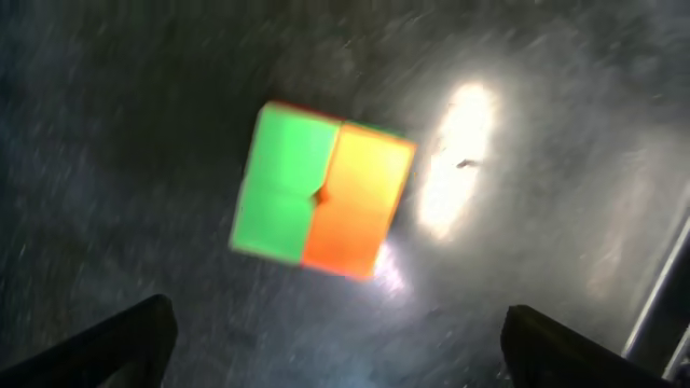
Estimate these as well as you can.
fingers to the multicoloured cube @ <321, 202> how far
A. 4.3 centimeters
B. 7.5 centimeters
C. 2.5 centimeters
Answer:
A. 4.3 centimeters
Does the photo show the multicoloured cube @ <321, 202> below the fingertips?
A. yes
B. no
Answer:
B. no
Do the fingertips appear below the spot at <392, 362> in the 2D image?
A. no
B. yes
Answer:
A. no
